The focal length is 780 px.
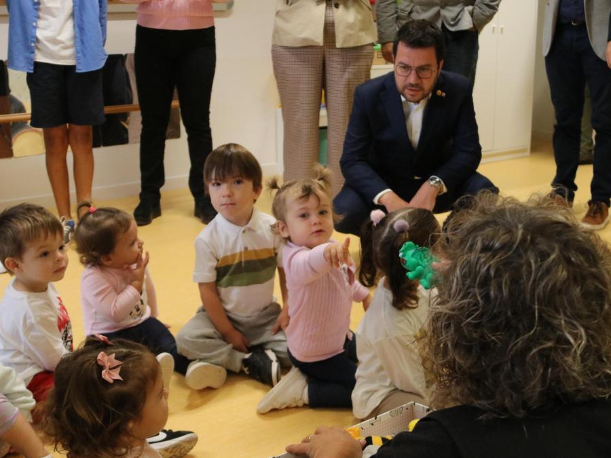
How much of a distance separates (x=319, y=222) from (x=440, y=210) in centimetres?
113

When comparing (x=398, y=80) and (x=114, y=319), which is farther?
(x=398, y=80)

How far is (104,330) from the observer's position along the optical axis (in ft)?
7.60

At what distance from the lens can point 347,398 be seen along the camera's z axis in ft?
7.21

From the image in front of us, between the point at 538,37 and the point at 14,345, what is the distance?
441 cm

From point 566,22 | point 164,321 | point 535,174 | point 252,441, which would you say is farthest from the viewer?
point 535,174

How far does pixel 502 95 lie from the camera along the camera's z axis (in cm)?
503

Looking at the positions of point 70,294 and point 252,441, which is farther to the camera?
point 70,294

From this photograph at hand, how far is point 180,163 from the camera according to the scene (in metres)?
4.52

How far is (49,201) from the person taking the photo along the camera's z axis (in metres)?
4.19

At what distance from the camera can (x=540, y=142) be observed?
18.4 ft

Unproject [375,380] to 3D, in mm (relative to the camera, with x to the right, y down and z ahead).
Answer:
(184, 398, 2047)

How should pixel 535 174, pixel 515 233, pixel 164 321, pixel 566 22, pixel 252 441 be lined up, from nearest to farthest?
pixel 515 233 → pixel 252 441 → pixel 164 321 → pixel 566 22 → pixel 535 174

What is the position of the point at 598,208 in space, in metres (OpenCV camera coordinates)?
(1.37, -0.10, 3.69)

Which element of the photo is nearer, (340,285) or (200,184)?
(340,285)

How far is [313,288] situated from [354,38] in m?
1.69

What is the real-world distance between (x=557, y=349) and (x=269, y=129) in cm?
377

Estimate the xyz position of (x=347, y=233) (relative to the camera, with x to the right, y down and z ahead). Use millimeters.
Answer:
(171, 17, 3212)

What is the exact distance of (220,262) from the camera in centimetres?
238

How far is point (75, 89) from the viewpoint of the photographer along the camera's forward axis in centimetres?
356

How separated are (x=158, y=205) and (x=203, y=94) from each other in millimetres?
646

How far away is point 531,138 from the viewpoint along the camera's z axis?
555 cm

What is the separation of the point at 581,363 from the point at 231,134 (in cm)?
369
